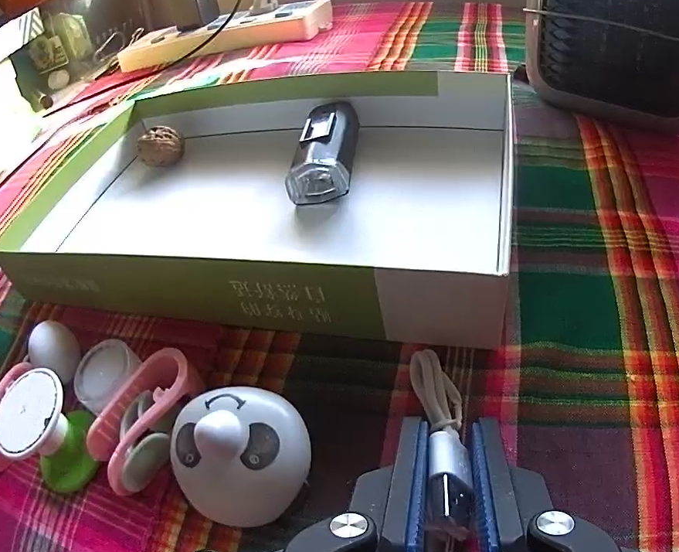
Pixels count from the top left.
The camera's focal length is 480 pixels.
The nearer to the camera, of pixel x=204, y=375 and pixel x=307, y=69, is pixel x=204, y=375.
Measured from the camera, pixel x=266, y=475 is 11.8 centimeters away.
The range from the camera to pixel x=500, y=273 is 12.3 centimeters.
Looking through the camera, pixel x=94, y=516 is about 13.3 centimeters away.
The depth of pixel x=169, y=131 is 26.8 centimeters.
Along the camera's viewing axis, pixel x=377, y=202 is 21.2 centimeters out.
